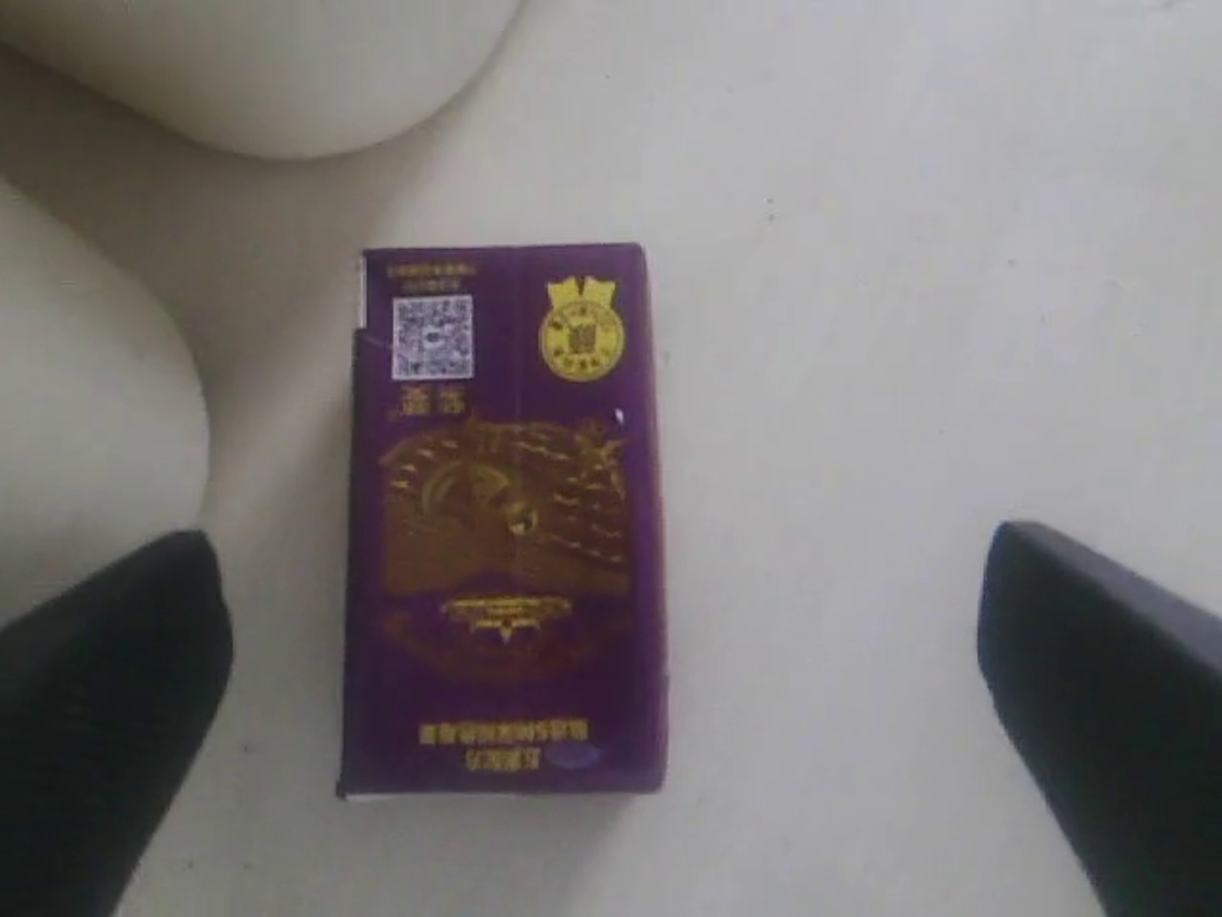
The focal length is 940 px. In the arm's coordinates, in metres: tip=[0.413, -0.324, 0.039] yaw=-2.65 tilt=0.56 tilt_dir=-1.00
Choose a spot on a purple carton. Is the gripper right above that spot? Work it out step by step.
Purple carton: pixel (506, 660)
Where the gripper would land: (625, 657)
Error right in the image: about -0.017 m
Error up in the image: about 0.000 m
Image right, in the arm's axes = (cos(yaw), sin(yaw)) = (cos(-2.65), sin(-2.65)) = (-0.882, -0.472)
Image up, in the arm's axes = (-sin(yaw), cos(yaw)) = (0.472, -0.882)
Move = error right * image right + error up * image up = -0.017 * (-0.882, -0.472) + 0.000 * (0.472, -0.882) = (0.015, 0.008) m
New position = tip + move = (0.413, -0.324) + (0.015, 0.008) = (0.428, -0.316) m
Distance to move = sqrt(0.015^2 + 0.008^2) = 0.017 m
Lined up (within 0.02 m)? 0.017 < 0.02, so yes
